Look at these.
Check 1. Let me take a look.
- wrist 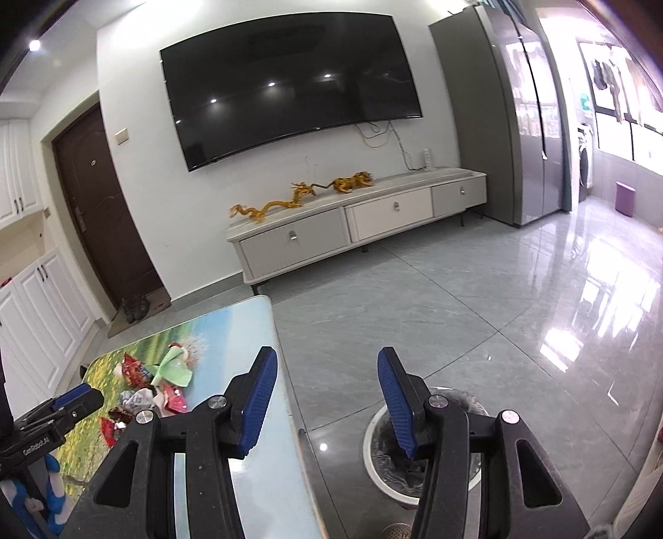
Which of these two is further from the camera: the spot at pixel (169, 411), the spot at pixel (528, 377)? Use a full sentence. Out of the spot at pixel (169, 411) and the spot at pixel (528, 377), the one further from the camera is the spot at pixel (528, 377).
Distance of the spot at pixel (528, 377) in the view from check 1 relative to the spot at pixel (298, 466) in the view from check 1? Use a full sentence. The straight-line distance between the spot at pixel (298, 466) in the view from check 1 and the spot at pixel (528, 377) in the view from check 1 is 830 millimeters.
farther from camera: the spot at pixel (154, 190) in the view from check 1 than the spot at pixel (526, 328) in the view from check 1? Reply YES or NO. YES.
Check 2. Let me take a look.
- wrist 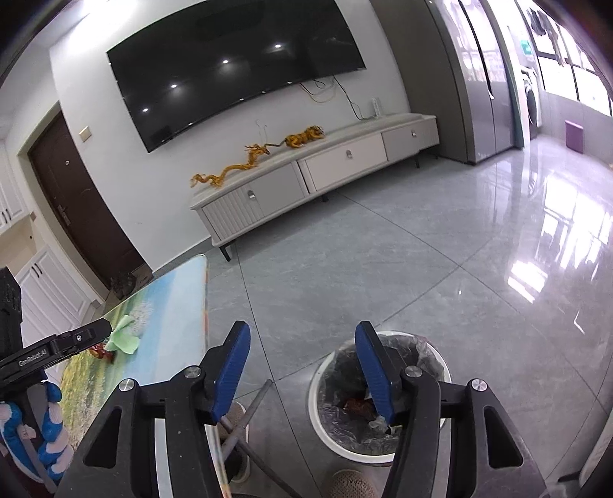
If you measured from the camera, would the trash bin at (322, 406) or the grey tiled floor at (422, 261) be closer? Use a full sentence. In the depth comparison of the trash bin at (322, 406) and the grey tiled floor at (422, 261), the closer one is the trash bin.
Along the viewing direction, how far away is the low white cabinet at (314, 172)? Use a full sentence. In this image, the depth of the low white cabinet at (314, 172) is roughly 1311 millimeters.
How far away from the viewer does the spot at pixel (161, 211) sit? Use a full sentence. The distance from the camera to the spot at pixel (161, 211) comes out to 1360 millimeters.
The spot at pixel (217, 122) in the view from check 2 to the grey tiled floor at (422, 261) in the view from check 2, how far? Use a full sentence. A straight line from the spot at pixel (217, 122) in the view from check 2 to the grey tiled floor at (422, 261) in the view from check 2 would be 1373 millimeters long.
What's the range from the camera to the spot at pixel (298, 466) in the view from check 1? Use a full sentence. Relative to the camera, the spot at pixel (298, 466) in the view from check 1 sits at a depth of 224 millimeters.
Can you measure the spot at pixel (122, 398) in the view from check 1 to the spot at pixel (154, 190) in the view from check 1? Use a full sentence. The direct distance between the spot at pixel (122, 398) in the view from check 1 and the spot at pixel (154, 190) in the view from check 1 works out to 1405 millimeters.
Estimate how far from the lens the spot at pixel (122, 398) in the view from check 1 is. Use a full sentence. Measured from the camera, the spot at pixel (122, 398) in the view from check 1 is 280 millimeters away.
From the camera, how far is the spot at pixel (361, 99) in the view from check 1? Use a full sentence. In camera coordinates, the spot at pixel (361, 99) in the view from check 1 has a depth of 1264 millimeters.
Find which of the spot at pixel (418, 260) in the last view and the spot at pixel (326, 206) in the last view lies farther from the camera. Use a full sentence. For the spot at pixel (418, 260) in the last view versus the spot at pixel (326, 206) in the last view, the deeper object is the spot at pixel (326, 206) in the last view.
